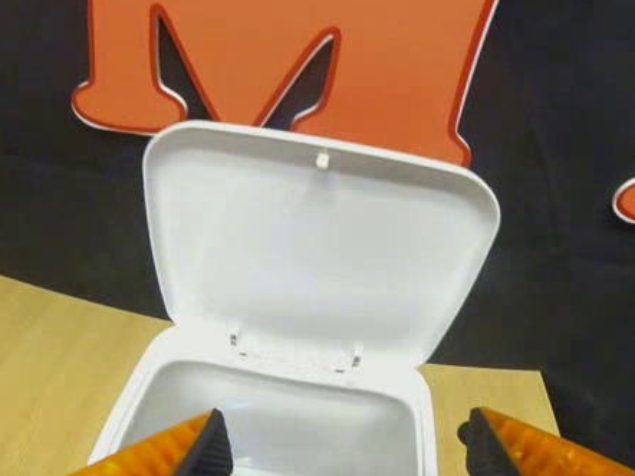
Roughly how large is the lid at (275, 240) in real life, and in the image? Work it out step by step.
Physical size ≈ 19.1 cm
Edges: (148, 219), (477, 275)
Size in pixels = √((477 - 148)² + (275 - 219)²) = 334 px
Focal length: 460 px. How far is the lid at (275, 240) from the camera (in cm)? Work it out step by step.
Distance = focal length · physical size / size in pixels = 460 · 19.1 / 334 = 26.3 cm
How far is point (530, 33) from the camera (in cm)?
27.9
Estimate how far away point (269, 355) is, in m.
0.325
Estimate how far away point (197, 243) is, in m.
0.260
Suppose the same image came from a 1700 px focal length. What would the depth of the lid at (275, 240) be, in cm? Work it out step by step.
Distance = focal length · physical size / size in pixels = 1700 · 19.1 / 334 = 97.2 cm
